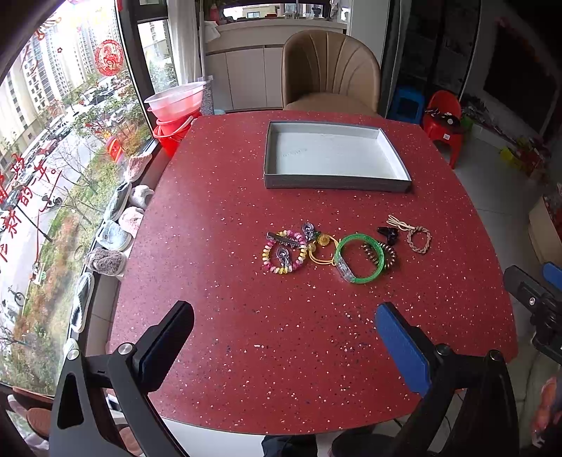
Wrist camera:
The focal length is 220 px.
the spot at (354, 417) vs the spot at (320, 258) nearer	spot at (354, 417)
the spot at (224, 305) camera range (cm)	29.7
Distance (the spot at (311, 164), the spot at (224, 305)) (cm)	31.5
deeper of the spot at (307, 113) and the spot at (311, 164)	spot at (307, 113)
